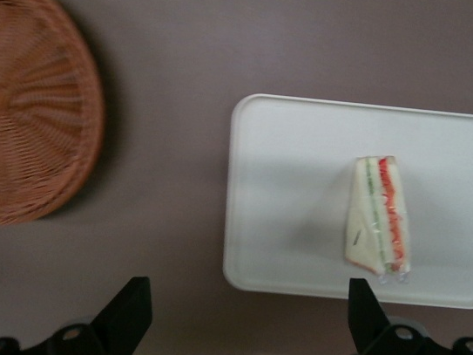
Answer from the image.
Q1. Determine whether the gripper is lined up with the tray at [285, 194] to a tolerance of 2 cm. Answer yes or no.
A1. no

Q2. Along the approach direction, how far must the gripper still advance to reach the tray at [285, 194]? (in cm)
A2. 28.0 cm

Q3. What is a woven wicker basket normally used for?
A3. It is normally used for holding or serving things such as bread or fruit.

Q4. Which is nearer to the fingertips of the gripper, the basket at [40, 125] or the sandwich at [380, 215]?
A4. the sandwich

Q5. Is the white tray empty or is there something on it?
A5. It isn't empty, as one item is resting on it.

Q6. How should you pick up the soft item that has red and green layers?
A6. Grip it gently so that its soft layers don't get squashed.

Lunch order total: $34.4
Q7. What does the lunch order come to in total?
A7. $34.4

